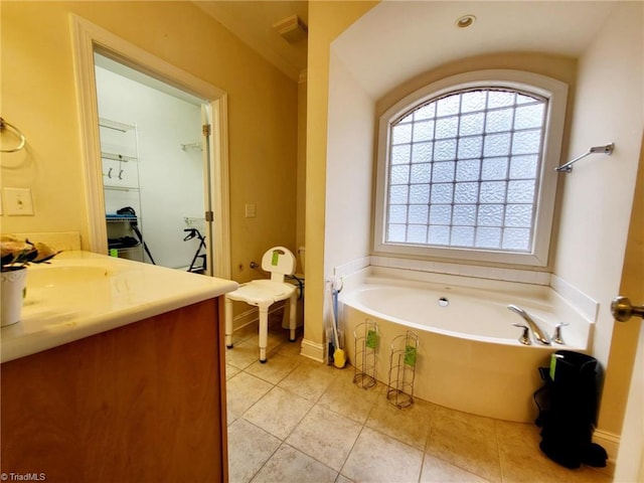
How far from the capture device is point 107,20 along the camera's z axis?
1445mm

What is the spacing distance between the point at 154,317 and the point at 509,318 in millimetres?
2227

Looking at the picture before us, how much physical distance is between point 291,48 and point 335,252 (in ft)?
6.51

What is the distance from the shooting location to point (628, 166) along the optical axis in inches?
44.4

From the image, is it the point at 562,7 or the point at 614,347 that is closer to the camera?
the point at 614,347

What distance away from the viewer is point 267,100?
2508 millimetres

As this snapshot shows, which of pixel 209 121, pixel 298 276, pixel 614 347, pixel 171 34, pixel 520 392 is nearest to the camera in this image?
pixel 614 347

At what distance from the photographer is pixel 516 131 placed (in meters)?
2.04

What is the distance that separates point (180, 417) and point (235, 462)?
0.68 m

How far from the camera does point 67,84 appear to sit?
1309mm

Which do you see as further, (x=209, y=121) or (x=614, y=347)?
(x=209, y=121)

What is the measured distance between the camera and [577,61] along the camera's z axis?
1.79 m

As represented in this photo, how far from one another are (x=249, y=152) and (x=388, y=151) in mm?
1349

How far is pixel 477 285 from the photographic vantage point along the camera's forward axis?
2.17m

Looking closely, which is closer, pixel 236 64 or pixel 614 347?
pixel 614 347

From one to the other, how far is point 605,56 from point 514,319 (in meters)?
1.67

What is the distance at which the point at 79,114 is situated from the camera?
53.2 inches

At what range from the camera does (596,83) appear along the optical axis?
1.50 m

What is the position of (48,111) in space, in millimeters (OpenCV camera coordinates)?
(-1351, -644, 1259)

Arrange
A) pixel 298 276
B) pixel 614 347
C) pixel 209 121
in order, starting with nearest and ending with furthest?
pixel 614 347 < pixel 209 121 < pixel 298 276

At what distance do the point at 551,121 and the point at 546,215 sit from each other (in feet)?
2.29

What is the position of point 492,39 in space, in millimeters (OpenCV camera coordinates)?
(1225, -1449, 1829)

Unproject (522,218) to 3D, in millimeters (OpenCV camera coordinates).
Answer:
(1624, -183, 2061)
